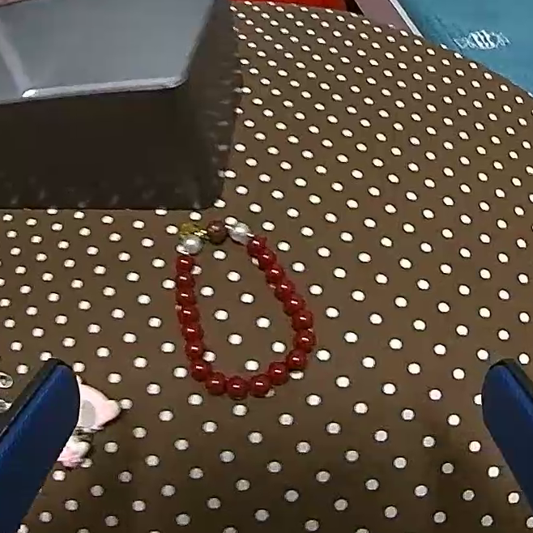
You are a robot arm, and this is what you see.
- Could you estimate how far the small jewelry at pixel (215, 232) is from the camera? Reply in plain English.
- About 206 mm.
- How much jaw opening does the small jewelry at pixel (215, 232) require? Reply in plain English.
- I'd say 48 mm.
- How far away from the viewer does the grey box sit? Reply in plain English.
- The grey box sits about 167 mm away.
